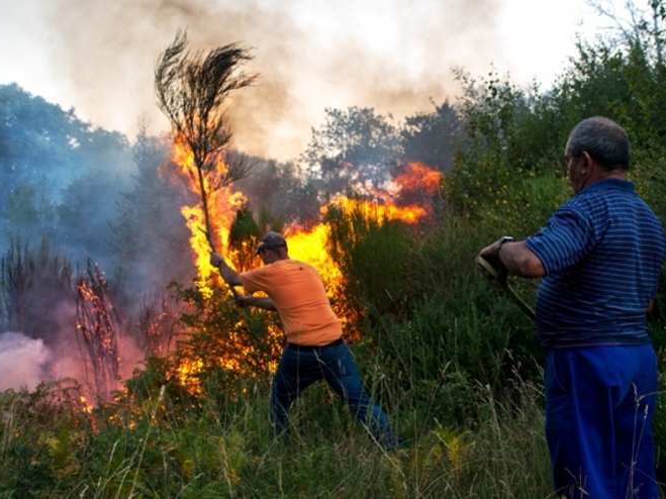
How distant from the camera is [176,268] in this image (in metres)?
20.6

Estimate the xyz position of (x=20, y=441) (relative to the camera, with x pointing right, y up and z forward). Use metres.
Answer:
(-1.65, -1.02, 3.87)

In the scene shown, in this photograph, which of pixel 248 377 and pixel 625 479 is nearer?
pixel 625 479

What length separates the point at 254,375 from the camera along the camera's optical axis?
22.7 feet

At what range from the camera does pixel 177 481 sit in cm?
361

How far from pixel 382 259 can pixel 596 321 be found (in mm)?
5872

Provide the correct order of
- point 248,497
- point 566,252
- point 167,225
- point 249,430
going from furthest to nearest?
point 167,225 → point 249,430 → point 248,497 → point 566,252

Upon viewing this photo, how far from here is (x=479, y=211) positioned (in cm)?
1059

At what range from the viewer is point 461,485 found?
391cm

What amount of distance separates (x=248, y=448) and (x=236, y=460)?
47.2 inches

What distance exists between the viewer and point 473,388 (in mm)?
6612

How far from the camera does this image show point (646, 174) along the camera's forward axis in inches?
325

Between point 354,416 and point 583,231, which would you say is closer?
point 583,231

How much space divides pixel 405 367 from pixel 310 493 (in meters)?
3.04

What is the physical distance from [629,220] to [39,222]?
60.2 ft

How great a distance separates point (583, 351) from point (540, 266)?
48 cm

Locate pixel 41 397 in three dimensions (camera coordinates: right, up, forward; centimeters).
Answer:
(-227, -115, 571)

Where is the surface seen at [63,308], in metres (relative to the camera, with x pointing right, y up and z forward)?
(-4.21, -0.92, 11.42)

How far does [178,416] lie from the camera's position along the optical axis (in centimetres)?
589

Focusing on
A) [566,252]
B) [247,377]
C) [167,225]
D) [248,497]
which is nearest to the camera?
[566,252]

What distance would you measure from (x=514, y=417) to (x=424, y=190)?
38.4 feet

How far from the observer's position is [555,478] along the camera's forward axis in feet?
10.4

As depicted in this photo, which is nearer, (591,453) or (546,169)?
(591,453)
